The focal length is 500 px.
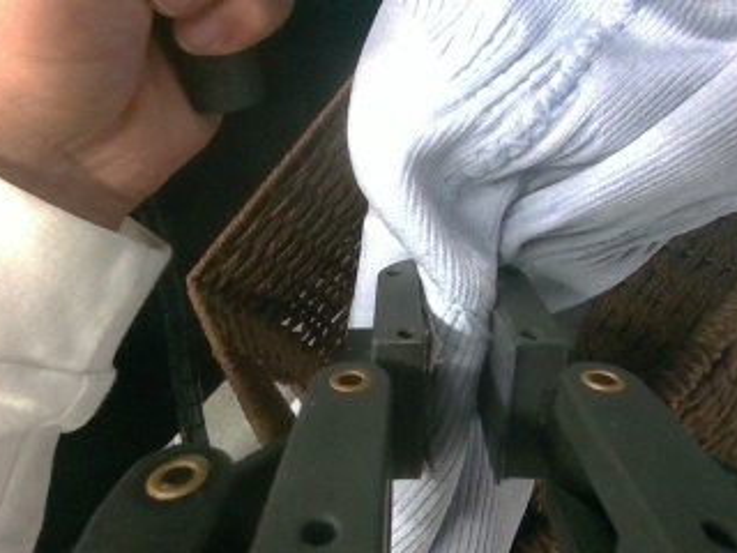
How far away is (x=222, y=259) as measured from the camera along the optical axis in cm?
31.9

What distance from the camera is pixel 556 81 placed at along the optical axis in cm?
8.1

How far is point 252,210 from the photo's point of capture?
1.037 ft

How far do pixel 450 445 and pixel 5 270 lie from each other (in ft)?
0.407

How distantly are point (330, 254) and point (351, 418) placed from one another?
0.981 ft

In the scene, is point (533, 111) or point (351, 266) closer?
point (533, 111)

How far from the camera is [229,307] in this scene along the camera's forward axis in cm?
32.0

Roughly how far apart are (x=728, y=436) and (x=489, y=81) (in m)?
0.146

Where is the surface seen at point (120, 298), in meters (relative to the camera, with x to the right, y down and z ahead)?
(-0.074, 0.007, 0.154)

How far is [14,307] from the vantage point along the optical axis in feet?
0.457

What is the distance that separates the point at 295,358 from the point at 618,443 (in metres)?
0.290

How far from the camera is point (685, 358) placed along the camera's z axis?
122 mm

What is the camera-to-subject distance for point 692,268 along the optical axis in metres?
0.241

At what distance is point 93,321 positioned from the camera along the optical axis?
0.497 feet

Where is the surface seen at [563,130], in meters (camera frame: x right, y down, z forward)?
(0.033, -0.024, 0.082)

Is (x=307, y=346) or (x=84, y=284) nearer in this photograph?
(x=84, y=284)

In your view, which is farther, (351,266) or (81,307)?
(351,266)

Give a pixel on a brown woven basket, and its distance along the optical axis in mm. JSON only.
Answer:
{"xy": [291, 277], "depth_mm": 351}
